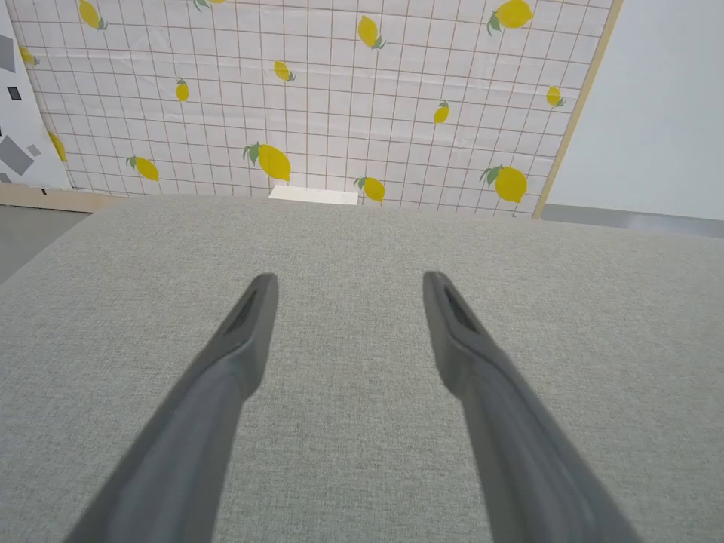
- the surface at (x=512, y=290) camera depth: 0.31 m.
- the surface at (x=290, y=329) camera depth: 0.26 m.
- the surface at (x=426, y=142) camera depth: 0.86 m.
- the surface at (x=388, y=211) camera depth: 0.43 m.
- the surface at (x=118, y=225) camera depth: 0.37 m.
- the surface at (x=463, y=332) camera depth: 0.09 m.
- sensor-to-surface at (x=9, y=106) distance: 0.81 m.
